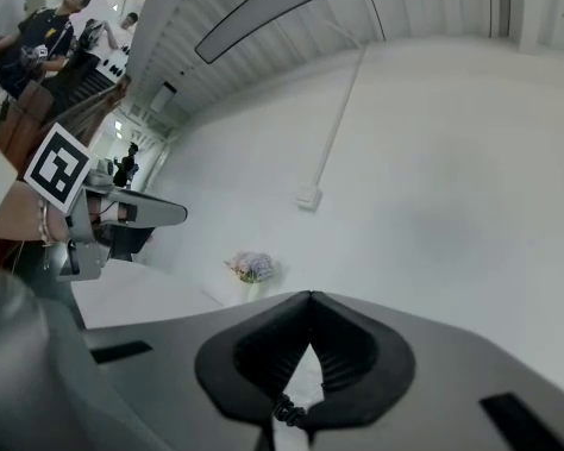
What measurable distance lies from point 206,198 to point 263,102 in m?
0.87

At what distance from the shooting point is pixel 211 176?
4.458ft

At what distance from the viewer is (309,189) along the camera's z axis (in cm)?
67.2

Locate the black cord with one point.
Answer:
[286, 412]

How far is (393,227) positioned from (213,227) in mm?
977

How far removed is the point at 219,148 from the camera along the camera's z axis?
146.1 centimetres

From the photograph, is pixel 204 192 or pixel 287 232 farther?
pixel 204 192

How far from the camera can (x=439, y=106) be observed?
449 mm

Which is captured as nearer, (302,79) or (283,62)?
(302,79)

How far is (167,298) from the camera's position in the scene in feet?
2.31

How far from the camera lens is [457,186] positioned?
0.38 meters

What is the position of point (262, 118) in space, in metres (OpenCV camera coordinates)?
(-0.166, -0.770, 1.189)

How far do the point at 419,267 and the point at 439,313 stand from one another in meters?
0.14

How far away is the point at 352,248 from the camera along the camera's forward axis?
0.55 metres

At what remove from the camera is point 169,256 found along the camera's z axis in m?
1.44

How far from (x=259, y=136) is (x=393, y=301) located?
3.798 feet

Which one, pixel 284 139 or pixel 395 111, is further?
pixel 284 139

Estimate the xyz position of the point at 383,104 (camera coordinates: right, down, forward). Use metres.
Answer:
(0.438, -0.545, 0.613)
